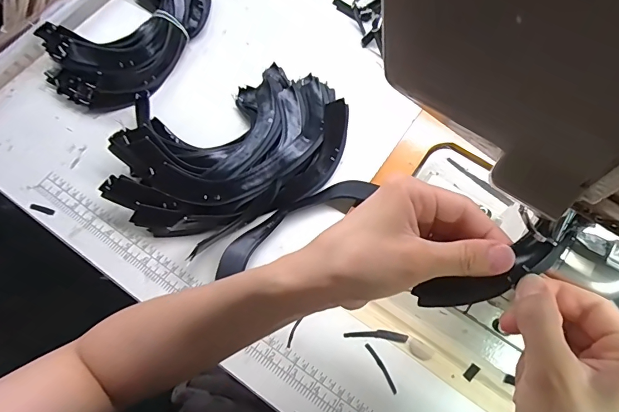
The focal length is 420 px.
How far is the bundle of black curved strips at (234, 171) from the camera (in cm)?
43.2
